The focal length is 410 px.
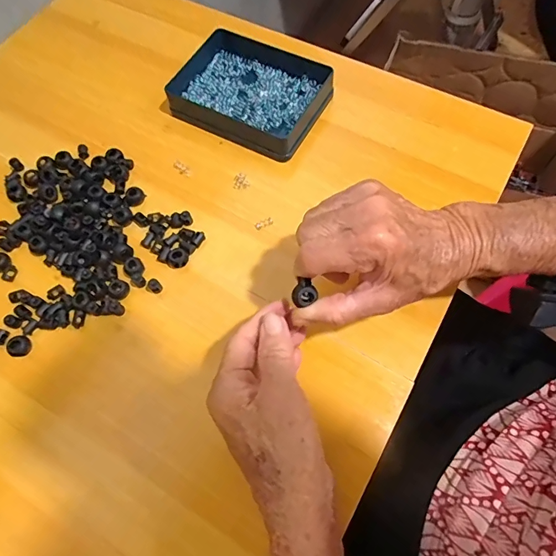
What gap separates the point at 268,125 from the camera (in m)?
0.428

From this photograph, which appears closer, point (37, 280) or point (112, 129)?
point (37, 280)

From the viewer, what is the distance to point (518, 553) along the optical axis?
24.9cm

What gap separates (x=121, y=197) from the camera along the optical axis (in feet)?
1.314

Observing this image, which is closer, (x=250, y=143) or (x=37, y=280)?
(x=37, y=280)

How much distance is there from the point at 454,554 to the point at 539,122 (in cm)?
90.5

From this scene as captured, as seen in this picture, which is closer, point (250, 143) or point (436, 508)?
point (436, 508)

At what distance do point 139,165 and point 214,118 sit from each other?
90mm

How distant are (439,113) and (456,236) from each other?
0.221 meters

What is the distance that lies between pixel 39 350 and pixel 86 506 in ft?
0.437

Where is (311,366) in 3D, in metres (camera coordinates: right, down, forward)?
(0.027, 0.071, 0.332)

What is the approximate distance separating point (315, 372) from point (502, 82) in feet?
2.580

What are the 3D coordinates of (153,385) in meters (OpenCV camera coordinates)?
(-0.101, 0.087, 0.332)

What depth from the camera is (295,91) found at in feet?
1.451

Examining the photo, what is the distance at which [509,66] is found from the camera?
2.551 feet

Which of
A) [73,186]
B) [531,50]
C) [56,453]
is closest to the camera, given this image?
[56,453]

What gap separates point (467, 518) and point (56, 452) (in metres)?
0.303

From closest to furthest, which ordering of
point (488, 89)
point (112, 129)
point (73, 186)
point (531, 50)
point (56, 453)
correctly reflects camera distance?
point (56, 453), point (73, 186), point (112, 129), point (488, 89), point (531, 50)

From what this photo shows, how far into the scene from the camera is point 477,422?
1.074 feet

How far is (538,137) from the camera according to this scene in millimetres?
902

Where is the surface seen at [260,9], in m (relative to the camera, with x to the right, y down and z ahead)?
(-0.038, -0.582, 0.891)

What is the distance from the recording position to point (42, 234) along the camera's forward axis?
38.4 centimetres

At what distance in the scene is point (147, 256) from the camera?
0.379m
